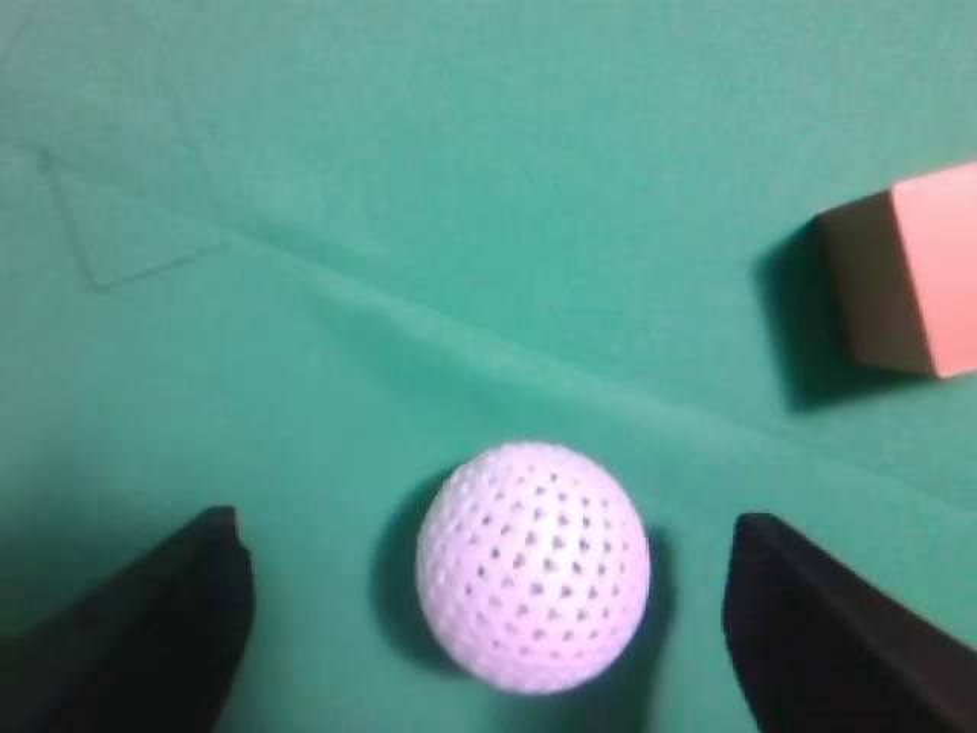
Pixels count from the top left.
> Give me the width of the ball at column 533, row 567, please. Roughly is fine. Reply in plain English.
My estimate is 4cm.
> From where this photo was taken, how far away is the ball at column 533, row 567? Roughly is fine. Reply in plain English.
Approximately 12cm.
